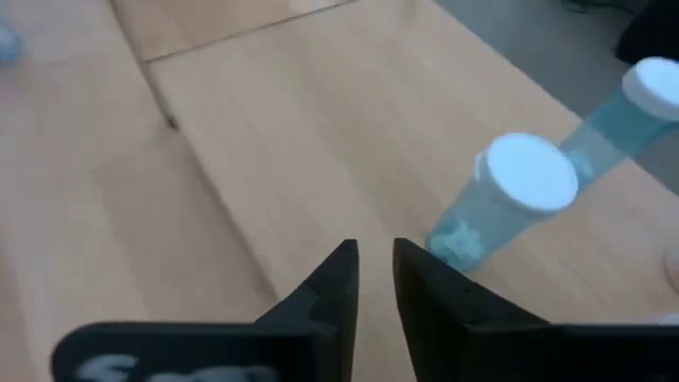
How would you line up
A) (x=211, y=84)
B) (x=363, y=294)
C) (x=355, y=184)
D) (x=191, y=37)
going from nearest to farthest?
1. (x=363, y=294)
2. (x=355, y=184)
3. (x=211, y=84)
4. (x=191, y=37)

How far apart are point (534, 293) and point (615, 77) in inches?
82.10

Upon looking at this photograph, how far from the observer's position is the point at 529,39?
177.6 cm

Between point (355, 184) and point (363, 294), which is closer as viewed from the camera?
point (363, 294)

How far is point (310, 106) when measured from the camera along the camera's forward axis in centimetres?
18.3

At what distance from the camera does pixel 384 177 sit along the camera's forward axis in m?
0.165

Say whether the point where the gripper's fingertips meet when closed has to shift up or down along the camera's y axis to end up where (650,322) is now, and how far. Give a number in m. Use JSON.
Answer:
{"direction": "down", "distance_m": 0.034}

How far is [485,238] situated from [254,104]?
129 millimetres

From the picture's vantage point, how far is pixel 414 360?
0.086 metres

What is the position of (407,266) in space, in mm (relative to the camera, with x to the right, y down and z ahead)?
(17, 19, 87)

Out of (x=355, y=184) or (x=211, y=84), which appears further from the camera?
(x=211, y=84)

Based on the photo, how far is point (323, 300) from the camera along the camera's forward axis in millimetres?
65

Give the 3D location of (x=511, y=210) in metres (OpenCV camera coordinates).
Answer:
(0.048, 0.005, 0.096)

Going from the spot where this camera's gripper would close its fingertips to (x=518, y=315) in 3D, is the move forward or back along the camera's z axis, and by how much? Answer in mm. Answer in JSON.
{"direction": "back", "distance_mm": 50}

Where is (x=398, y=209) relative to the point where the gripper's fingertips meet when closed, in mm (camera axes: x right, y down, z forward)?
(15, -11, 47)

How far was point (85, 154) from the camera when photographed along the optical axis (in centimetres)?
20.6

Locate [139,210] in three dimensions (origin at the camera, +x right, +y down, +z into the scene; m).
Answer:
(-0.113, 0.009, 0.191)

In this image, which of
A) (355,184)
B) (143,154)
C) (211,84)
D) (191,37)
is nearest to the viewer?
(355,184)

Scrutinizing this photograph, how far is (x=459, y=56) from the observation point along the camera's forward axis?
0.217 metres

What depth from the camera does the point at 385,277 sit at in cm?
13.9

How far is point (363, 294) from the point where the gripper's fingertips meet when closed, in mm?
33

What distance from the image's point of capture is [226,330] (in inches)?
1.36

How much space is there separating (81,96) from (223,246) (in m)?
0.151

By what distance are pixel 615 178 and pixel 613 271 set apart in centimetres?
5.5

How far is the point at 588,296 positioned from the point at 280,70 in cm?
18.6

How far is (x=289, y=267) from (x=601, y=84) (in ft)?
6.712

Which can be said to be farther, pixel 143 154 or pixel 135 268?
pixel 143 154
